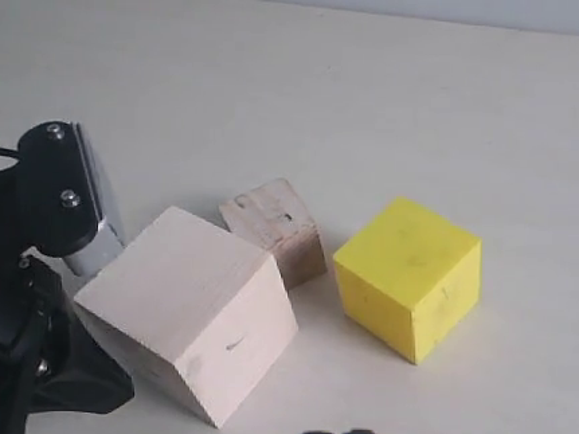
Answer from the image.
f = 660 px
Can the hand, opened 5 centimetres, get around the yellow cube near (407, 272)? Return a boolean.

False

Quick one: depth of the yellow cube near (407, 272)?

I'd say 35.9 centimetres.

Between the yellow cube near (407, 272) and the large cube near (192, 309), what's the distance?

Close to 11.7 centimetres.

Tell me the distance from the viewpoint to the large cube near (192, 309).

34.6 centimetres from the camera.

